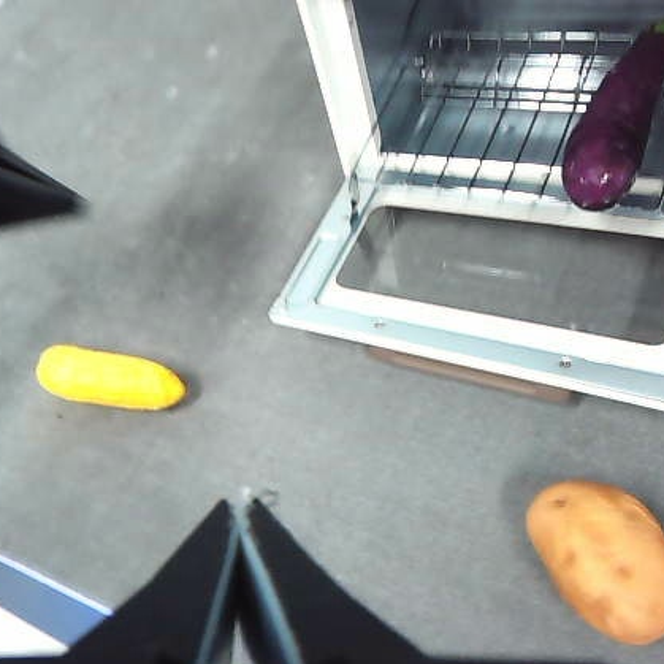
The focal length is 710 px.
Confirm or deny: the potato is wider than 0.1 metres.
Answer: no
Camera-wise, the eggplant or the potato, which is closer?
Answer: the potato
